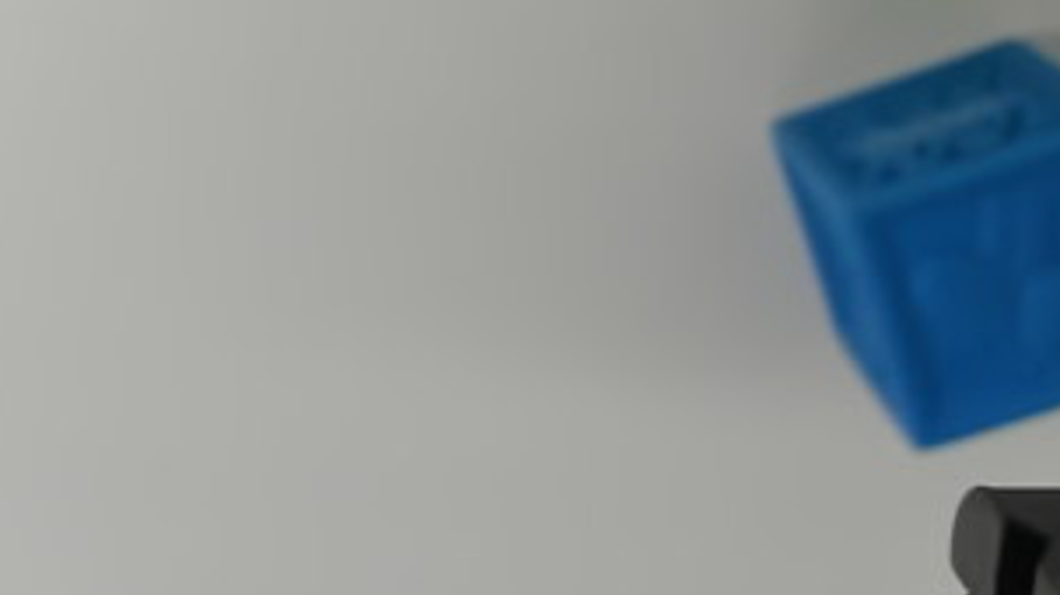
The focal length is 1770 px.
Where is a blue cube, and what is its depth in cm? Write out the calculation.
Pixel: (974, 201)
Edges: (932, 69), (1041, 409)
Apparent size = √((1041 - 932)² + (409 - 69)²) = 357 px
Real size ≈ 7.1 cm
Depth = focal length · real size / apparent size = 1770 · 7.1 / 357 = 35.2 cm
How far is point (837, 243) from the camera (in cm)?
35.1
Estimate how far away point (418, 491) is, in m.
0.403
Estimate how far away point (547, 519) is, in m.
0.405
